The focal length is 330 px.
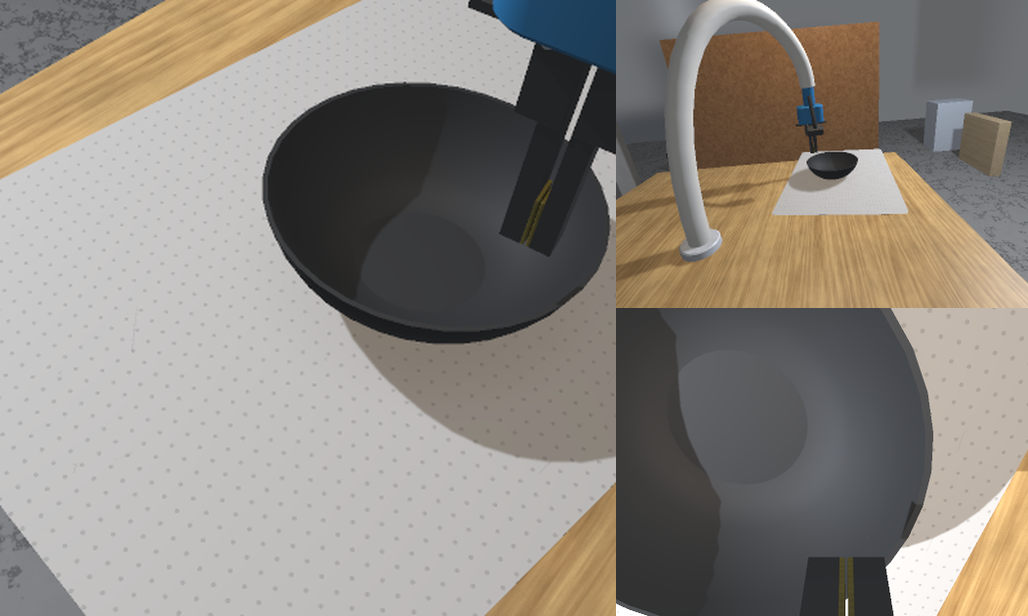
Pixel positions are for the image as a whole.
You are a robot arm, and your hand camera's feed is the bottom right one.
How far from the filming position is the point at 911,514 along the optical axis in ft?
0.47

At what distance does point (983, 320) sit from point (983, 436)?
0.06 metres

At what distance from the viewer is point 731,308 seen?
0.523 ft

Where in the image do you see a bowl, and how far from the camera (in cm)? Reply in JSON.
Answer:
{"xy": [715, 415], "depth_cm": 19.1}

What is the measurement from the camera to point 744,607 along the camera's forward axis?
18.6 centimetres

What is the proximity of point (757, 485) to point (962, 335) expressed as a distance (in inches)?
5.61

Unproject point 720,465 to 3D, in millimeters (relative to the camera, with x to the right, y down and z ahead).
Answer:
(-61, 2, 204)

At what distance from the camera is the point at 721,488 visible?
0.687 ft

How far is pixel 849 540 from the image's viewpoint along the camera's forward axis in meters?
0.18

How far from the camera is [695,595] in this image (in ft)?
0.62

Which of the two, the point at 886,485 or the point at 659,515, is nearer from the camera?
the point at 886,485

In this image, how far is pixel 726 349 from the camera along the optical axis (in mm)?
175

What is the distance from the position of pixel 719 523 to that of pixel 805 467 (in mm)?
65

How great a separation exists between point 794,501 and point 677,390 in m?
0.09

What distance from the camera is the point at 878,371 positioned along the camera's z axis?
0.14 m

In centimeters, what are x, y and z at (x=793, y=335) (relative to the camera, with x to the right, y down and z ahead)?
(-1.4, -6.2, 16.3)
